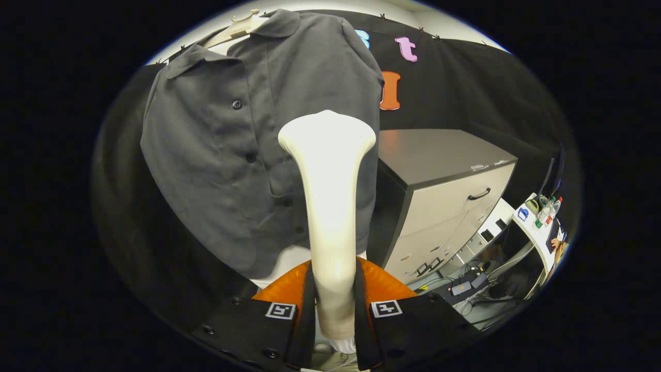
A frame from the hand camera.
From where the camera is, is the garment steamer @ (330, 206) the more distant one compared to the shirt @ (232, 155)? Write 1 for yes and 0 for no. 0
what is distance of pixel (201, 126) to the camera Roughly 18.7 cm from the viewpoint.
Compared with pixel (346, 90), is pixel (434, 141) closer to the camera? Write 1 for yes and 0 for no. 0
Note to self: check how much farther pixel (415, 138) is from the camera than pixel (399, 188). Roughly 14.3 cm farther from the camera.
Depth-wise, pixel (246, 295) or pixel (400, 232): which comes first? Pixel (400, 232) is nearer the lens.
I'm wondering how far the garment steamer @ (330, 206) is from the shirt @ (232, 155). It comes to 21.5 cm.
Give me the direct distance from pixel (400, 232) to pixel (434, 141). Around 31.4 cm.
